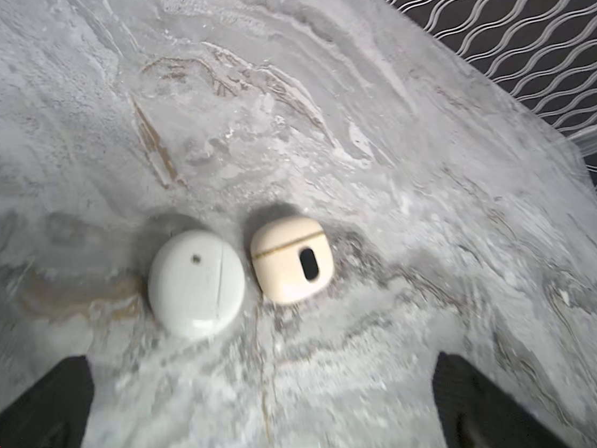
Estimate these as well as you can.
the closed white case near (196,283) lateral displacement	left: 3 cm
measured depth of the closed white case near (196,283)	17 cm
